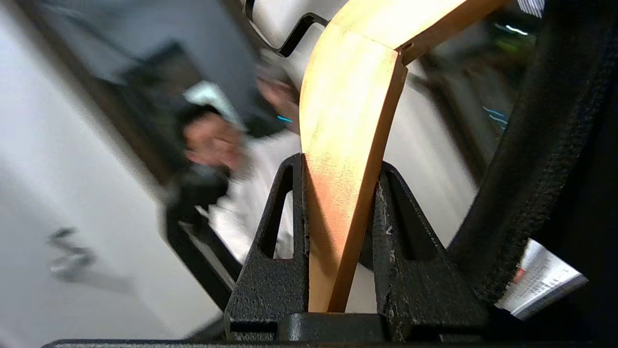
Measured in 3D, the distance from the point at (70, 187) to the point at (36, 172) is 0.1 m.
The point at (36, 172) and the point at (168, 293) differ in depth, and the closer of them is the point at (36, 172).
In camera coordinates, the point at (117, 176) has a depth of 1.2 m.
